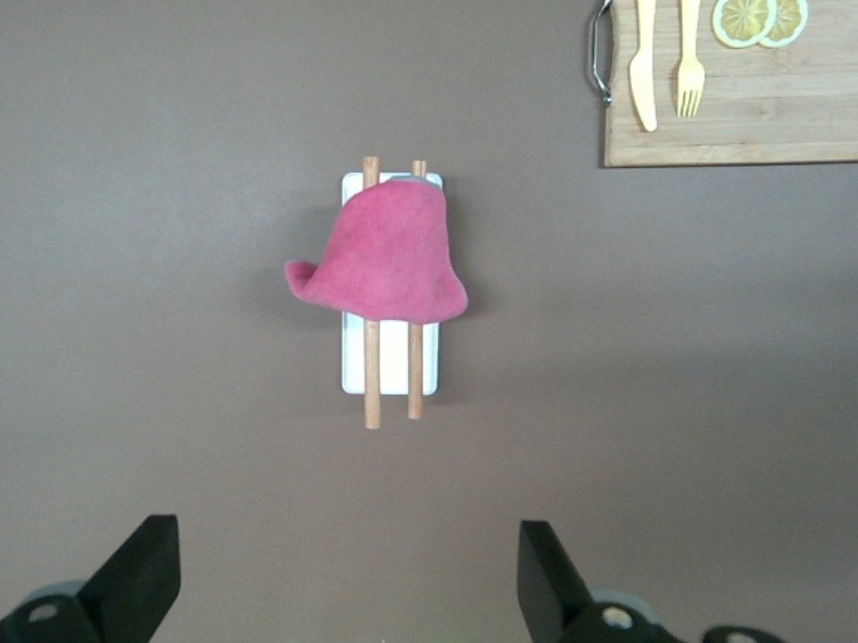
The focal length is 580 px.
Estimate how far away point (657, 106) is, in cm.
59.2
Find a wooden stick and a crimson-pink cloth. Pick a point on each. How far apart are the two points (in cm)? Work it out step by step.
Wooden stick: pixel (370, 165), depth ≈ 50.0 cm
Crimson-pink cloth: pixel (386, 268), depth ≈ 50.2 cm
Difference across the image ≈ 9.0 cm
Depth difference = 50.2 - 50.0 = 0.2 cm
Total distance = √(difference across the image² + depth difference²) = √(9.0² + 0.2²) = 9.0 cm
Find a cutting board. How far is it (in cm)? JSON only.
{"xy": [776, 104], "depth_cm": 59.2}
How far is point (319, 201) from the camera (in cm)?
62.7
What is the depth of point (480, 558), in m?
0.69
